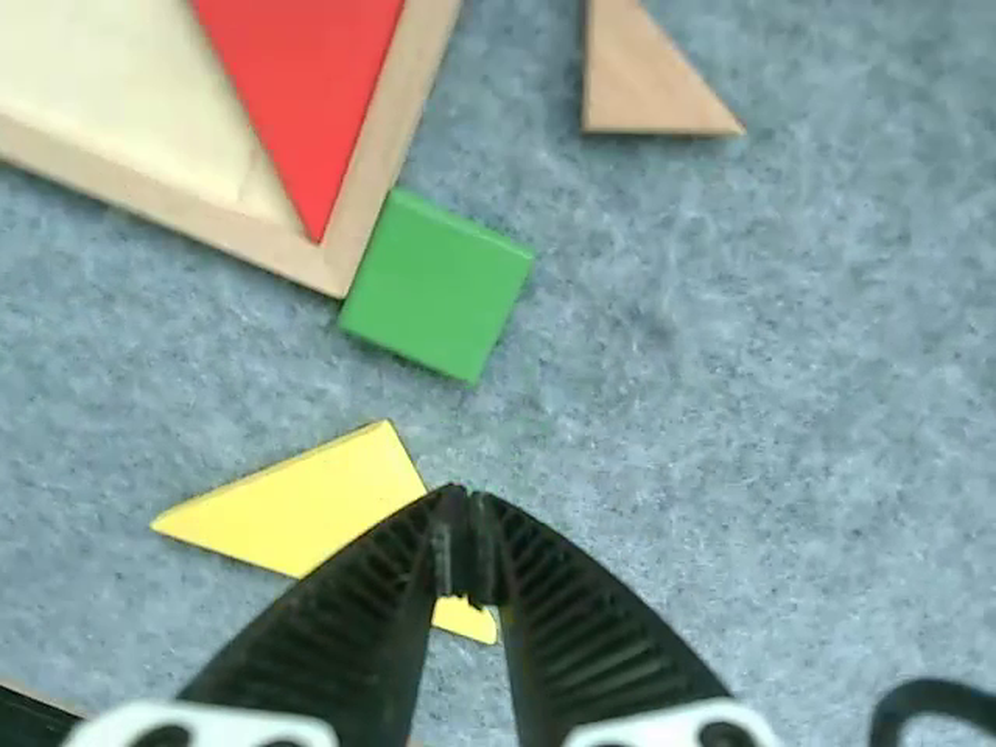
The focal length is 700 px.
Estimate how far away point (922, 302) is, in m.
0.170
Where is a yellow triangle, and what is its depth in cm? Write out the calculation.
Pixel: (304, 506)
Endpoints: (215, 550), (415, 467)
Apparent span = √((415 − 215)² + (550 − 467)²) = 217 px
Physical span ≈ 5.7 cm
Depth = focal length × physical span / apparent span = 700 × 5.7 / 217 = 18.4 cm
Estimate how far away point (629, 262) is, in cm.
16.6
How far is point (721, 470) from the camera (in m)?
0.184
